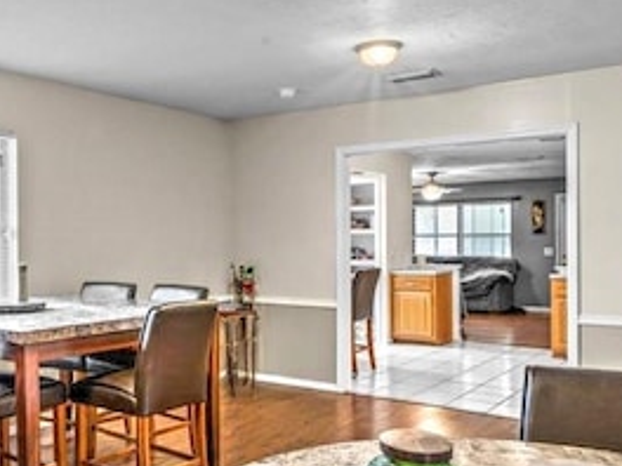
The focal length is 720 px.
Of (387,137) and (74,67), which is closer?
(74,67)

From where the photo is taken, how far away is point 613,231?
492 cm

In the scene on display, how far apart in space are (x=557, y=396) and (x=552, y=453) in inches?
8.9

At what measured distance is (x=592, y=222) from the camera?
4.97 meters

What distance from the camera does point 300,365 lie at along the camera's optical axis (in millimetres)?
6062

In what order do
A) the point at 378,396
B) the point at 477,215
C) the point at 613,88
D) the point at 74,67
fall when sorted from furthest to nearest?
the point at 477,215 → the point at 378,396 → the point at 613,88 → the point at 74,67

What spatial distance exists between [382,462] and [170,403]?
6.64 feet

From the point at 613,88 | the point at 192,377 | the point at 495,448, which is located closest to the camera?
the point at 495,448

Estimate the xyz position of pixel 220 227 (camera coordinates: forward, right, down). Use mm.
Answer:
(6175, -807, -49)

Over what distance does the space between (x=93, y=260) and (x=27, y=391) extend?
222 cm

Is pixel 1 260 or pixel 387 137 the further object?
pixel 387 137

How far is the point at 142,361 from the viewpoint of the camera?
2.84 meters

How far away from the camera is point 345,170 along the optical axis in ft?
19.3

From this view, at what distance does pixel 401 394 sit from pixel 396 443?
487 cm

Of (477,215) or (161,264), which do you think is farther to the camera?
(477,215)

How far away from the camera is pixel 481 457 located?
1.52 meters

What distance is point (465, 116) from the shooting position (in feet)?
17.5

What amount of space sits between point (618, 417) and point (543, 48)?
9.85 ft

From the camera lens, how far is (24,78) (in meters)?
4.29

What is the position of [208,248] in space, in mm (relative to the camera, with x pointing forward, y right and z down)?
(6017, -886, 131)

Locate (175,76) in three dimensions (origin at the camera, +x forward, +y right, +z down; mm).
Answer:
(4517, -878, -1001)

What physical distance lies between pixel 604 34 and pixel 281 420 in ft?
9.65

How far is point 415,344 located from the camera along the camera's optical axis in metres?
8.56
